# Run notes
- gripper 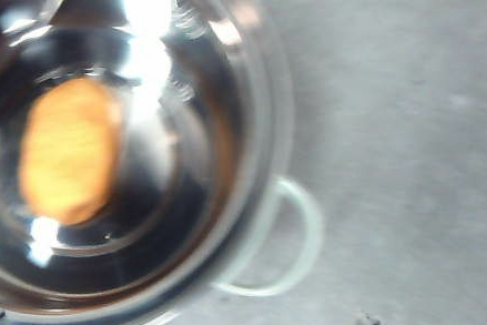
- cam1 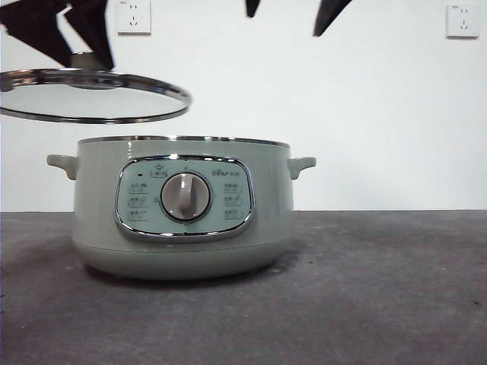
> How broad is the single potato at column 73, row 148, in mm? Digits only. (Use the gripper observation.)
54
